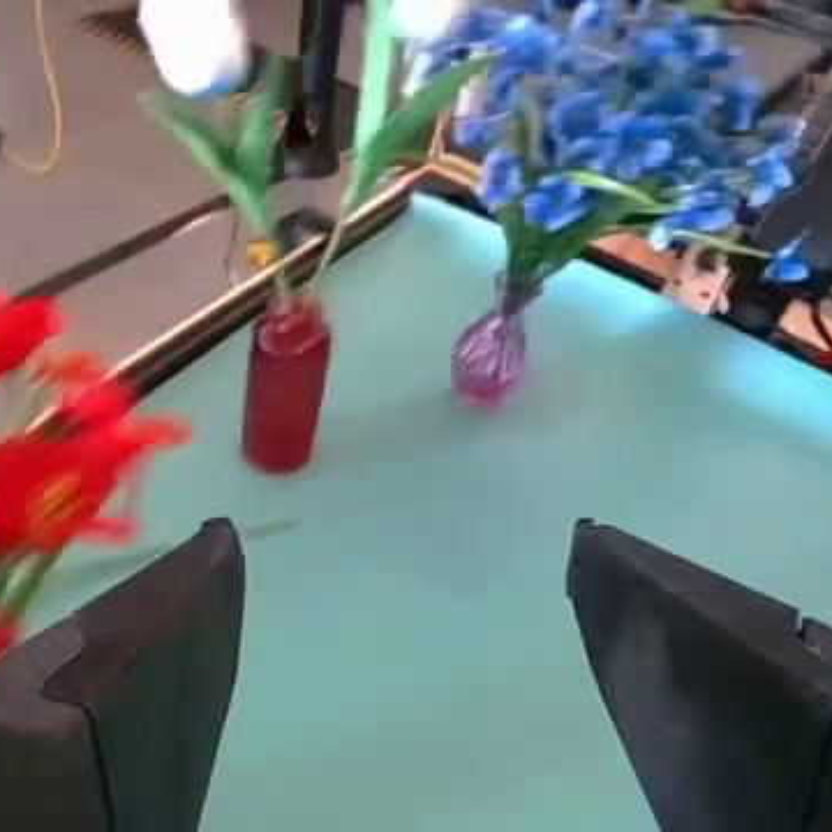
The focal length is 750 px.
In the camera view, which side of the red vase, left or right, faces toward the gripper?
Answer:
Right
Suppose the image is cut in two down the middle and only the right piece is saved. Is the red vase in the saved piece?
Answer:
No
